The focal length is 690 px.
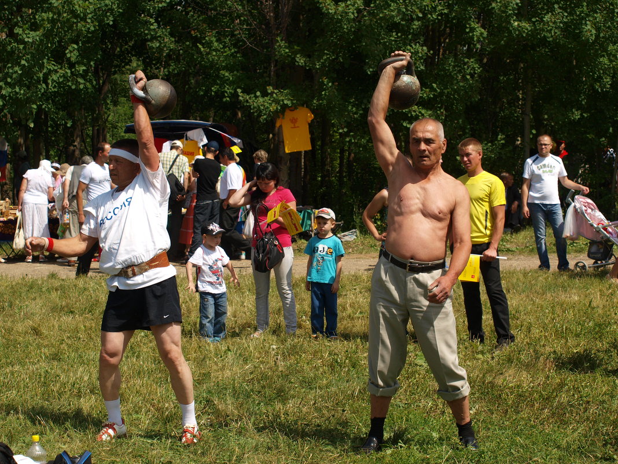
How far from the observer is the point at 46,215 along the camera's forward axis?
44.0 ft

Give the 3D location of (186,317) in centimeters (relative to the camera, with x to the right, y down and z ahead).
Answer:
(-149, 104, 836)

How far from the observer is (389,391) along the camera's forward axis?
4477 mm

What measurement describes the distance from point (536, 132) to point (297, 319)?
14.1 meters

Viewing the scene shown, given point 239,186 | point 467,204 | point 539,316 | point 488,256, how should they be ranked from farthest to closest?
point 239,186, point 539,316, point 488,256, point 467,204

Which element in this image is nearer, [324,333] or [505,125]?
[324,333]

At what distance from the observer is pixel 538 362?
20.6 feet

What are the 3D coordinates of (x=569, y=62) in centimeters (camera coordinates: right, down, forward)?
(666, -432, 1761)

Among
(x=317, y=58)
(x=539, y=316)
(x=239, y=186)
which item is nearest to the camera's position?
(x=539, y=316)

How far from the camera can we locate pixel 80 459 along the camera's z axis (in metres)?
3.58

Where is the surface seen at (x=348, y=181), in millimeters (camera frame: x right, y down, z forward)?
(1206, -1532, 20984)

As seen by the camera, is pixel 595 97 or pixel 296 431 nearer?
pixel 296 431

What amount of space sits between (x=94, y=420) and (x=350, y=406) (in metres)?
1.93

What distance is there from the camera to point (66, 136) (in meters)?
28.0

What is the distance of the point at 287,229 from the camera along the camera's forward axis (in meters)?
7.38

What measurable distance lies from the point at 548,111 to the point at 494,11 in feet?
10.5

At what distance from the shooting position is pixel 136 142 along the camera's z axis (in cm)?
473

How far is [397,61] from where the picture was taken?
4688 millimetres

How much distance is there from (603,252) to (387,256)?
7.93 metres

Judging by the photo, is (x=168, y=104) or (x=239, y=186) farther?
(x=239, y=186)

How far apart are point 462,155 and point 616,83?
13664mm

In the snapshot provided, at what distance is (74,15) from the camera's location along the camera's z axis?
16.7 m

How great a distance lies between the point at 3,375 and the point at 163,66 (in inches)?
614
